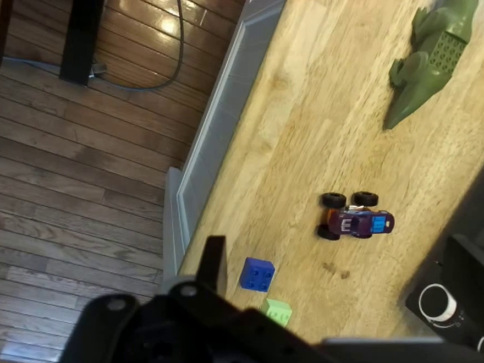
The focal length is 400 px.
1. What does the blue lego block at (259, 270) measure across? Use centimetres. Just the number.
3.6
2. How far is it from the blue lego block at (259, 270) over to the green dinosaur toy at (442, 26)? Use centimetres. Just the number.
31.7
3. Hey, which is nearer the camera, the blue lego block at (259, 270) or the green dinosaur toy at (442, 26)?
green dinosaur toy
